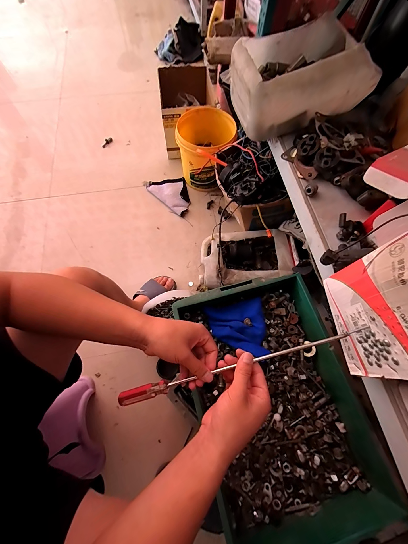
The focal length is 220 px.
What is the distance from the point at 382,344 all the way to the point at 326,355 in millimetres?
318

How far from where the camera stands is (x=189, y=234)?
1011 millimetres

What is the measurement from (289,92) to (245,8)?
1.867ft

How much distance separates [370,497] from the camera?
486mm

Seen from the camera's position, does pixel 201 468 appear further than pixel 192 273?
No

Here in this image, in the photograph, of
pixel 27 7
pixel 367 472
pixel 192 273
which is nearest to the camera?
pixel 367 472

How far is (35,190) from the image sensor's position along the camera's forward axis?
3.518 feet

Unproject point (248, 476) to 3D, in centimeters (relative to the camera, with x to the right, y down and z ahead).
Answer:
(10.7, 49.2, 52.9)

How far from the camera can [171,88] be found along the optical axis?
3.641ft

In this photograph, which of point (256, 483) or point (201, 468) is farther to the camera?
point (256, 483)

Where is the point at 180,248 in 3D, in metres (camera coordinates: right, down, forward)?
(-0.104, -0.105, 0.987)

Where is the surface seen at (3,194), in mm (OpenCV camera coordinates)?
(-939, -363, 1032)

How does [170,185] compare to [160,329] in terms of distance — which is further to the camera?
[170,185]

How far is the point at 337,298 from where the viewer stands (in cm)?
40.2

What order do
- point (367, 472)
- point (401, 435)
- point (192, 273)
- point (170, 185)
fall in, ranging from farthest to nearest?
point (170, 185) > point (192, 273) > point (367, 472) > point (401, 435)

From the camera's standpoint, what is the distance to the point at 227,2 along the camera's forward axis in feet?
3.065

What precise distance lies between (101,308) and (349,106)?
0.770m

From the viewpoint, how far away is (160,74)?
1.053 m

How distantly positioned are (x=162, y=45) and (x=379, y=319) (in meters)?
1.986

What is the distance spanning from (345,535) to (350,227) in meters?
0.606

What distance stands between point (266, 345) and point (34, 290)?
20.97 inches

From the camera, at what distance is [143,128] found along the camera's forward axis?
4.721 feet

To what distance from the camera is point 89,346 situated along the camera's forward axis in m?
0.810
